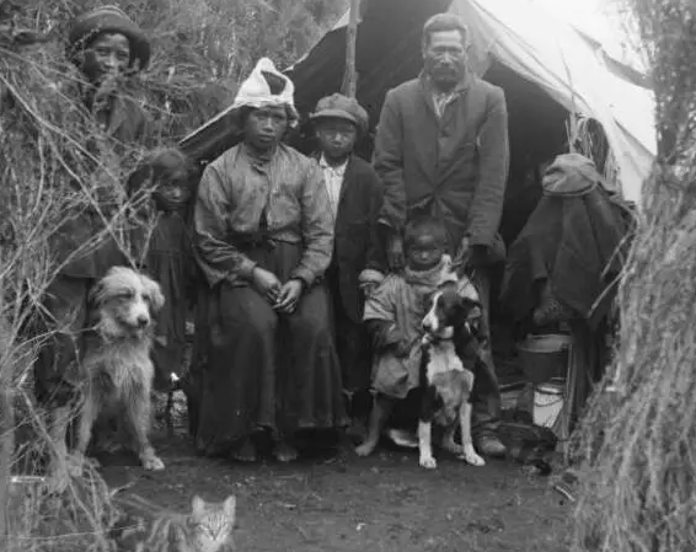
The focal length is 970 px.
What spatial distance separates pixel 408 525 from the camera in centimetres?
459

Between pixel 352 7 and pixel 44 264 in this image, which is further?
pixel 352 7

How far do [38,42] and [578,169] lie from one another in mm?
3492

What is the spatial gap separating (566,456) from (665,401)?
1.57ft

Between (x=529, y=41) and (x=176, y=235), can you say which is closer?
(x=176, y=235)

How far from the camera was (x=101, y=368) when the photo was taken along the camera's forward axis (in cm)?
534

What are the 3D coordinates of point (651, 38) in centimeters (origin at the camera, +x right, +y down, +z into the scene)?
(103, -81, 327)

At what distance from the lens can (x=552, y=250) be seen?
19.5 feet

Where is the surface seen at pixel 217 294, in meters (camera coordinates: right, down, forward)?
(-0.78, 0.11, 5.79)

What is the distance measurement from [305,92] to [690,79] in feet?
17.5

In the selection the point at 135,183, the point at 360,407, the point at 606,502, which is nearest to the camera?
the point at 606,502

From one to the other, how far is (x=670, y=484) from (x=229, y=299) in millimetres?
3171

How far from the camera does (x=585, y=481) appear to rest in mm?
3244

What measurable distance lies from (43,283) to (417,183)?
3.11m

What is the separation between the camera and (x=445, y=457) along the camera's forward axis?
5.84 meters

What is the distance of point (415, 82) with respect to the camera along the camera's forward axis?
6214mm

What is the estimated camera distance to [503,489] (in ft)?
17.1

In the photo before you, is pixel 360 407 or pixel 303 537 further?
pixel 360 407

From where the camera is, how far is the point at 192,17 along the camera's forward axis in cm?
1218

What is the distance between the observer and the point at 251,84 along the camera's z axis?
5.93m

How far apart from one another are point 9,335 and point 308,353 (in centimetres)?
251

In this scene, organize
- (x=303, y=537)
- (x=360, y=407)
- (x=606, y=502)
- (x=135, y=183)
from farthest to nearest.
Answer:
(x=360, y=407)
(x=135, y=183)
(x=303, y=537)
(x=606, y=502)

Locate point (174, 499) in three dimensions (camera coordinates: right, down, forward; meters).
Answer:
(-0.86, 1.10, 4.84)
